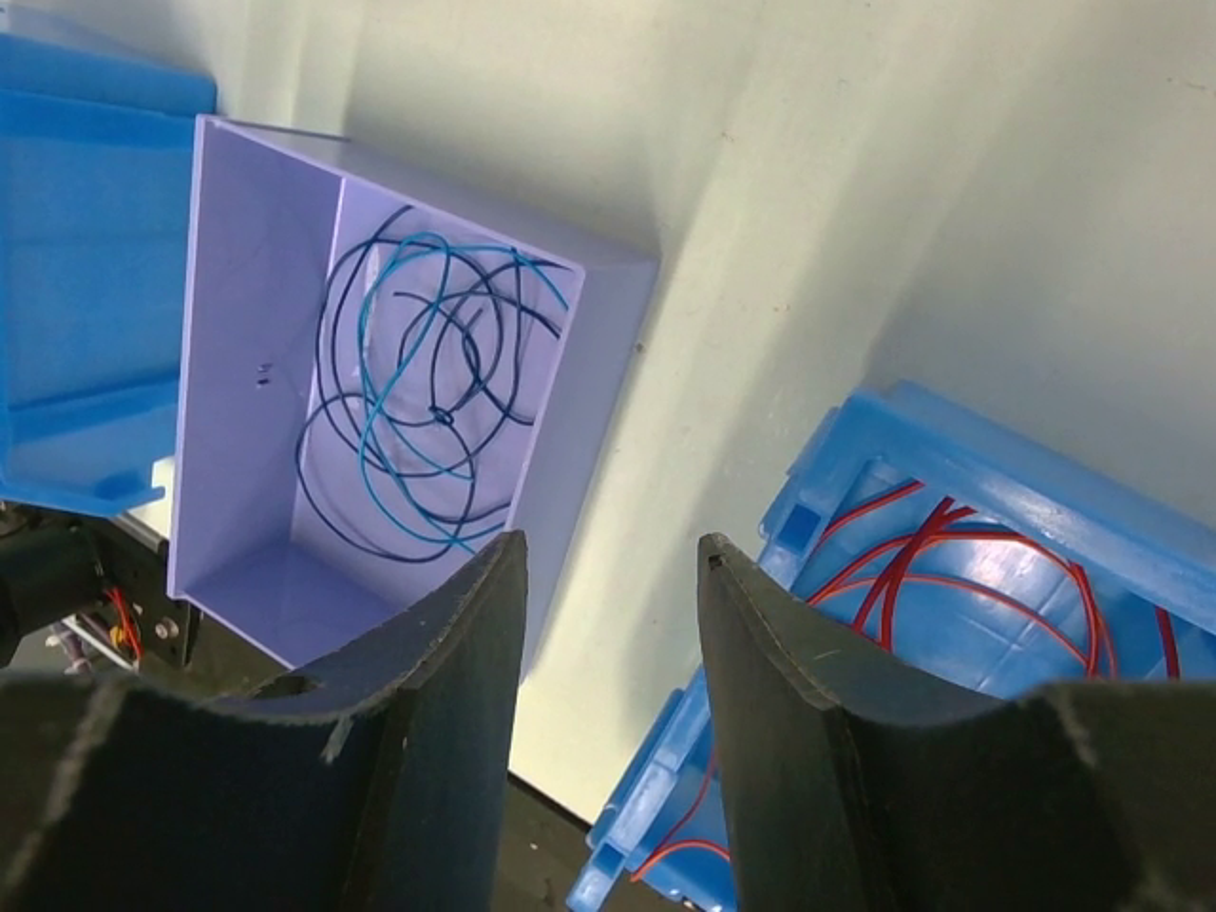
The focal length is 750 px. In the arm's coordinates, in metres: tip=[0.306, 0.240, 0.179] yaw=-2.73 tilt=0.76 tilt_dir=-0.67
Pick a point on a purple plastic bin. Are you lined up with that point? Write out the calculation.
Purple plastic bin: at (285, 200)
Going straight down, the gripper lands at: (783, 414)
Gap right in the image: about -0.209 m
Gap up in the image: about 0.088 m
Image right, in the arm's axes = (cos(yaw), sin(yaw)) = (cos(-2.73), sin(-2.73)) = (-0.916, -0.400)
Image up, in the arm's axes = (-sin(yaw), cos(yaw)) = (0.400, -0.916)
Move = gap right * image right + gap up * image up = -0.209 * (-0.916, -0.400) + 0.088 * (0.400, -0.916) = (0.227, 0.003) m
New position = tip + move = (0.306, 0.240) + (0.227, 0.003) = (0.533, 0.243) m
Distance to move = sqrt(0.227^2 + 0.003^2) = 0.227 m
Lined up (within 0.02 m)? 0.227 >= 0.02, so no
